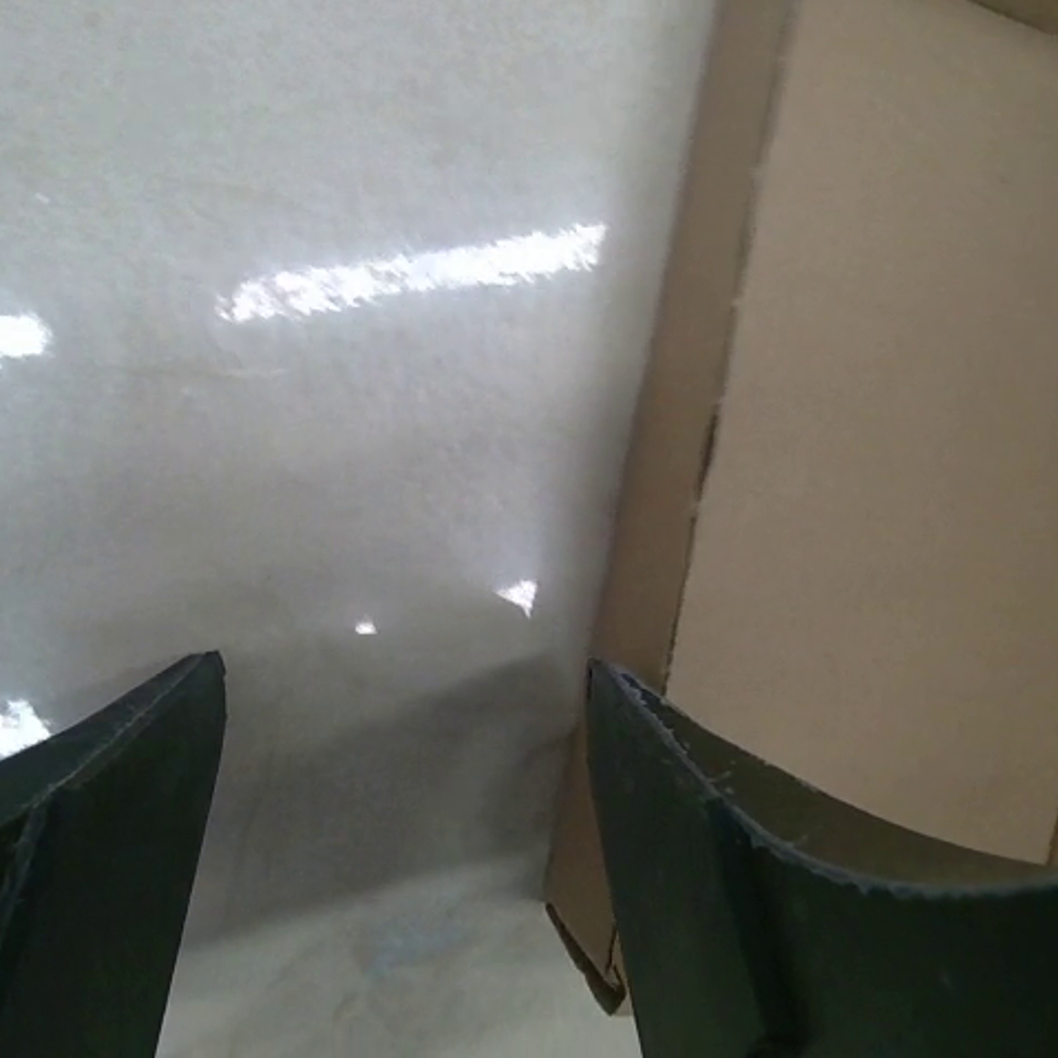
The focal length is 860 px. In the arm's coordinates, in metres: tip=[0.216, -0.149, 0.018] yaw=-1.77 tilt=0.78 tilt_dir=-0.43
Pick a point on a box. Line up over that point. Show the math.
Box: at (873, 570)
Spot straight below the gripper: (391, 663)
Error right in the image: about 0.104 m
Error up in the image: about 0.014 m
Image right, in the arm's axes = (cos(yaw), sin(yaw)) = (cos(-1.77), sin(-1.77)) = (-0.198, -0.980)
Image up, in the arm's axes = (-sin(yaw), cos(yaw)) = (0.980, -0.198)
Move = error right * image right + error up * image up = 0.104 * (-0.198, -0.980) + 0.014 * (0.980, -0.198) = (-0.007, -0.105) m
Goal = tip + move = (0.216, -0.149) + (-0.007, -0.105) = (0.209, -0.254) m
Length of the move = sqrt((-0.007)^2 + (-0.105)^2) = 0.105 m
Lined up already (within 0.02 m)? 0.105 >= 0.02, so no
